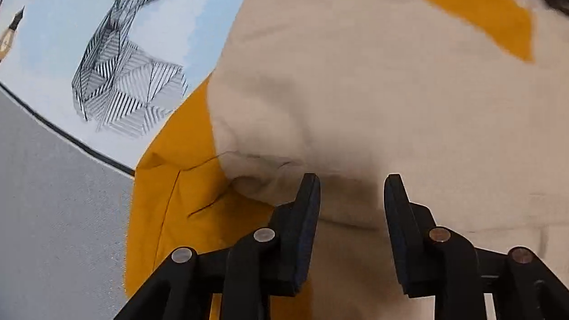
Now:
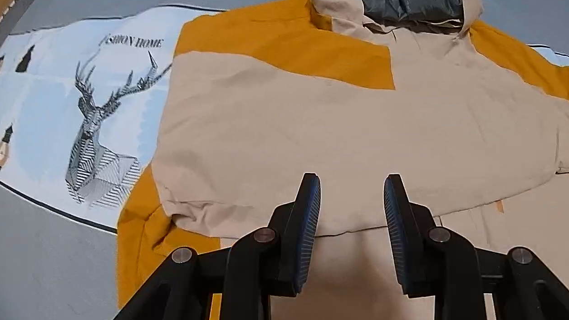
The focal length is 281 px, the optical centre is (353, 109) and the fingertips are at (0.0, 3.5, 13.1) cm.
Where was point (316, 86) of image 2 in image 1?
[457, 30]
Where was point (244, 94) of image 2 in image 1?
[369, 12]
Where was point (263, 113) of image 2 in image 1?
[392, 46]
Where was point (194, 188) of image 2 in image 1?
[274, 136]
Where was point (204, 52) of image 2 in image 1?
out of view
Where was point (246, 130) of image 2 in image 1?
[367, 63]
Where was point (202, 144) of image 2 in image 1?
[299, 70]
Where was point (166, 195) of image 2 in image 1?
[227, 142]
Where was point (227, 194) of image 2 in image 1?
[322, 152]
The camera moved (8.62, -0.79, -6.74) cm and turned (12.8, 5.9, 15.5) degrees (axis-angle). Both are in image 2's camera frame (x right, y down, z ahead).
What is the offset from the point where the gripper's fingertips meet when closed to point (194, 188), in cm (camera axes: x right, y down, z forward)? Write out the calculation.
In image 1: (274, 136)
Lens distortion: too large to triangulate
Depth ≈ 20.1 cm
Right of the camera ≈ -13.2 cm
Down from the camera ≈ 6.6 cm
Offset = (right, down, depth) - fingertips = (-13.2, 6.6, 20.1) - (0.0, 3.5, 13.1) = (-13.2, 3.1, 7.0) cm
Between the fingers? no
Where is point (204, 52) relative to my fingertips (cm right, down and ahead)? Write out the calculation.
In image 1: out of view, so can't triangulate
Depth ≈ 26.7 cm
Right of the camera ≈ -15.9 cm
Down from the camera ≈ -6.0 cm
Offset = (right, down, depth) - fingertips = (-15.9, -6.0, 26.7) - (0.0, 3.5, 13.1) = (-15.9, -9.5, 13.6) cm
Between the fingers? no
